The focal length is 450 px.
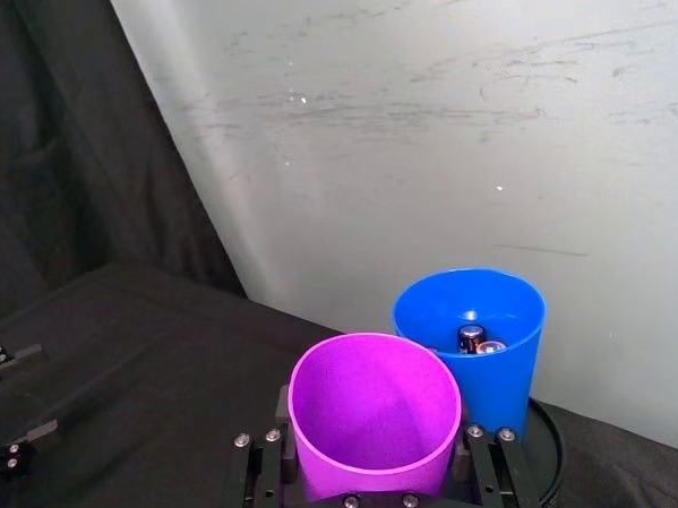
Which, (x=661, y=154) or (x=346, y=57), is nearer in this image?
(x=661, y=154)

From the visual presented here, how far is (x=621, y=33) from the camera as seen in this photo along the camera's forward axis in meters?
0.438

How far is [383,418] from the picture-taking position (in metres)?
0.166

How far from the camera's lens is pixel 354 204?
79.3cm

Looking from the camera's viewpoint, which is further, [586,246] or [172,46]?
[172,46]

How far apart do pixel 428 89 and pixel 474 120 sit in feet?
0.247

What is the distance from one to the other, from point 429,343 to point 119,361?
1.450 ft

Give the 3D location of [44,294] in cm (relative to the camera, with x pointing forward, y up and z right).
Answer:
(74.9, -6.9, -50.0)

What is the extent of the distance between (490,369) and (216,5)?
2.588 ft

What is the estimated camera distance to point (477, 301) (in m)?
0.226

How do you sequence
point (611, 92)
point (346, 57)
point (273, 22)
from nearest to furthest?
1. point (611, 92)
2. point (346, 57)
3. point (273, 22)

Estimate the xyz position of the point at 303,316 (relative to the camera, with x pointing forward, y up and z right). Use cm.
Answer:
(110.9, -15.5, -8.7)

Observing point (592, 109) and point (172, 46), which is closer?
point (592, 109)

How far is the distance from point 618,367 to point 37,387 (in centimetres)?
76.4

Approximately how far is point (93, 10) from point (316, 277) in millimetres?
644

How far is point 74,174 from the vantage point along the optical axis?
79.6cm

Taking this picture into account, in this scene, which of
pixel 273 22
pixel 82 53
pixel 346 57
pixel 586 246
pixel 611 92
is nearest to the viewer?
pixel 611 92

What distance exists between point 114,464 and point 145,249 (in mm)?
613

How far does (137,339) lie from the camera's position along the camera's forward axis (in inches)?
22.11

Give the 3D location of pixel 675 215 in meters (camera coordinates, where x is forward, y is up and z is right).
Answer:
(0.491, 0.043, 0.373)

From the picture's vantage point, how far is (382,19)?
58.4 centimetres

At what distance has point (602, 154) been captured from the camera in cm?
50.5

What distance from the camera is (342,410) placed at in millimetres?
165
